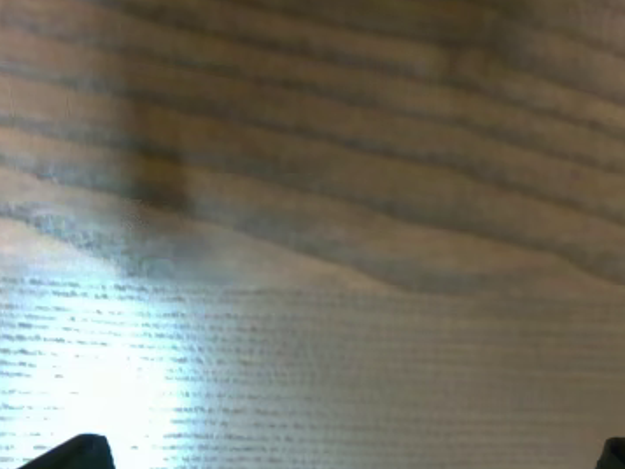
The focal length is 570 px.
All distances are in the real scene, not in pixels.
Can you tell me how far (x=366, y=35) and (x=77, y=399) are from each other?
12.6 cm

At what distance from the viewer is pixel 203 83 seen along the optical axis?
14.7 cm

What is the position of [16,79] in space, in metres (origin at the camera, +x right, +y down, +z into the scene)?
(-0.070, -0.037, 0.141)

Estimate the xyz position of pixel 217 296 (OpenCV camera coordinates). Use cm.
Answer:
(-2.6, 1.7, 15.9)

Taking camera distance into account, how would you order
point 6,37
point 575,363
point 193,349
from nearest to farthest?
point 6,37, point 193,349, point 575,363

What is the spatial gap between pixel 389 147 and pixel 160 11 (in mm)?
67

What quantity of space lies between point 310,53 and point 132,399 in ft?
0.350

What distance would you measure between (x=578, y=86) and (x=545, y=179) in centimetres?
2.8

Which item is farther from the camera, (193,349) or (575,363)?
(575,363)

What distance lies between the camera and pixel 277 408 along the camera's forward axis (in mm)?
168

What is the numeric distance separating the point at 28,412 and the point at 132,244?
5.5 cm

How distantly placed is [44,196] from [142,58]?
0.139 ft

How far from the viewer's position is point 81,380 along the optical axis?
158mm

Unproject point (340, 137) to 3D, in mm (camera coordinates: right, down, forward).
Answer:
(8, -26, 155)

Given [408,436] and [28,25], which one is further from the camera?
[408,436]

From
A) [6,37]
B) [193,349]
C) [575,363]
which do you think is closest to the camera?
[6,37]

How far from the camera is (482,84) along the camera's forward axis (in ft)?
0.519

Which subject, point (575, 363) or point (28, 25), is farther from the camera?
point (575, 363)

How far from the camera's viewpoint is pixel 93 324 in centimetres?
15.5

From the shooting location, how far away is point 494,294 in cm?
17.2

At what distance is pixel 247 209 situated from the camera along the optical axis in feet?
0.510

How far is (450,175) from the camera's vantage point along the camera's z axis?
162 millimetres

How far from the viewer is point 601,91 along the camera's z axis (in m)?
0.164
